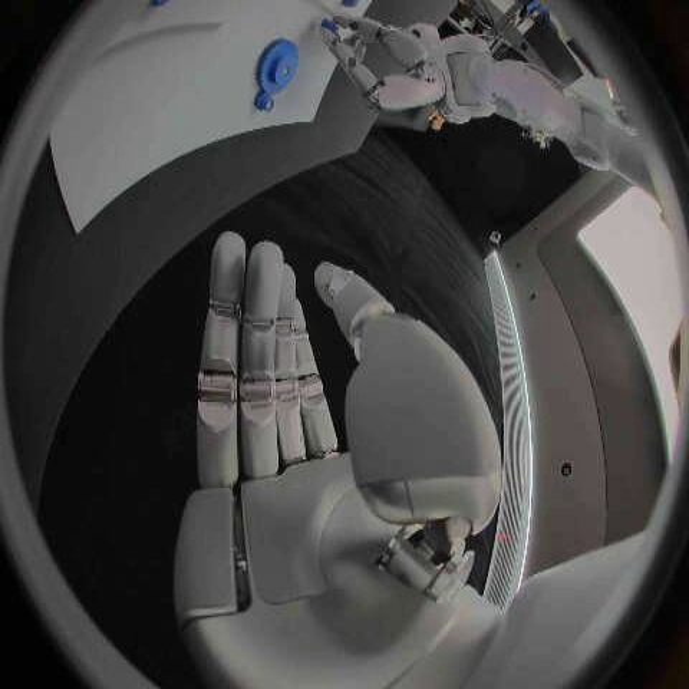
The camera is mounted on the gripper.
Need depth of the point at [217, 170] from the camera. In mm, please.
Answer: The depth is 185 millimeters.
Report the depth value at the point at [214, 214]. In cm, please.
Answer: 23.7 centimeters from the camera.
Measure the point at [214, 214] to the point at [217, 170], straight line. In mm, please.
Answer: Somewhere around 67 millimeters.
